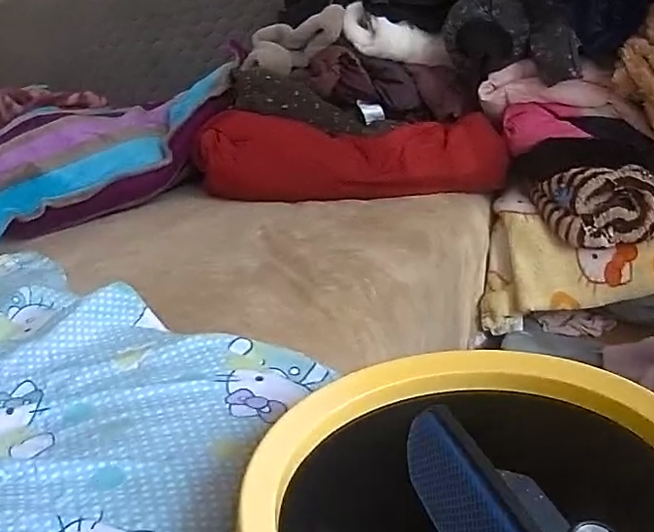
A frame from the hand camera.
- How far off is pixel [437, 187] from whoever took this picture?
- 92.1 centimeters
- How far away does pixel [163, 358] sit from the point where this was shot?
- 43.1 centimeters
- I'd like the distance from the camera to pixel [237, 230].
- 80.5 centimeters
- Estimate the distance between the camera and pixel [420, 298].
- 67.0 centimeters
- Estimate how far from the lens pixel [111, 435] is.
- 35.3 centimeters
- Checking: how far is pixel [503, 68] from my camera right now?
- 89.9 centimeters
- Camera-to-pixel [255, 100] range?
- 96.3 centimeters
- So how far is pixel [420, 298] from pixel [255, 100]?
- 48.2 centimeters
